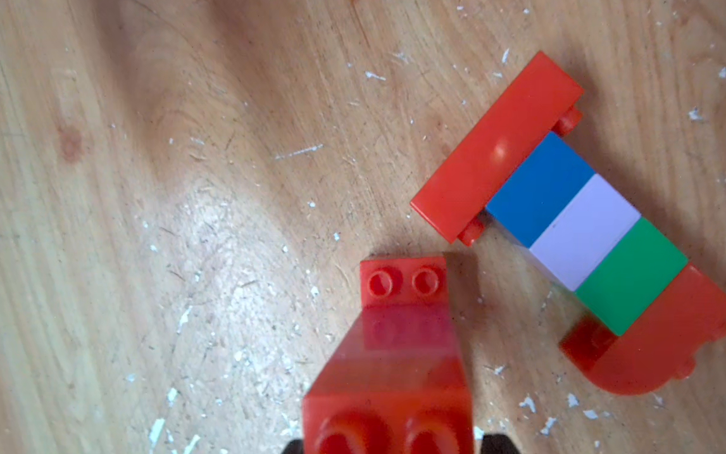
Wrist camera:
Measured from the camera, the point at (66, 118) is 20.5 cm away.
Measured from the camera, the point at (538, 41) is 16.3 cm away.
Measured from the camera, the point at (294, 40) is 18.3 cm away.
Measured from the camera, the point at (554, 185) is 13.2 cm away.
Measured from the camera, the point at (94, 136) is 20.2 cm away.
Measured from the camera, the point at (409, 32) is 17.3 cm away.
